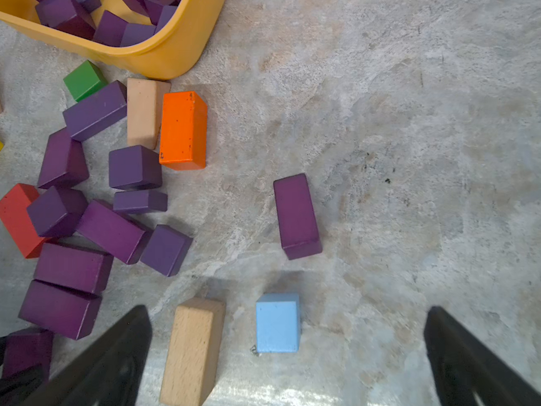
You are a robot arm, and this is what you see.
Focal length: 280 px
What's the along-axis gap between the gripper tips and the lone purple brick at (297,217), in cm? 13.2 cm.
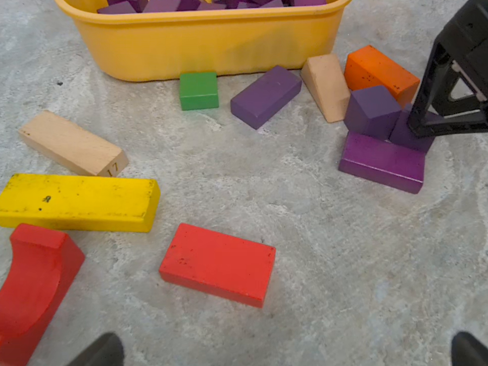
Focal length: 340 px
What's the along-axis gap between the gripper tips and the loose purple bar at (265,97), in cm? 21.5 cm.
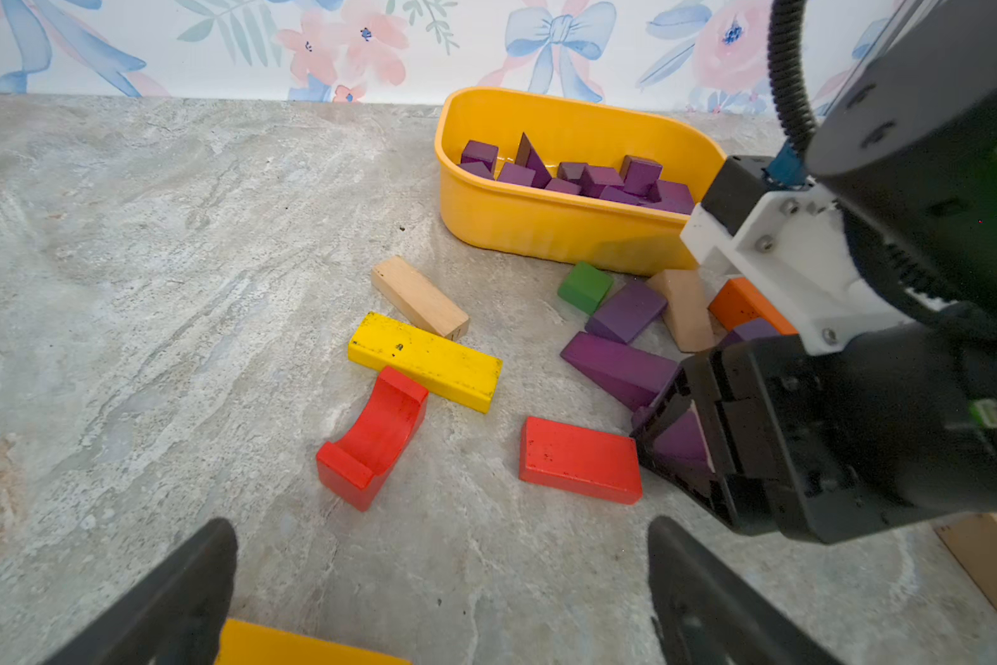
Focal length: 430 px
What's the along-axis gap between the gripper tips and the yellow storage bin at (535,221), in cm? 23.7 cm.
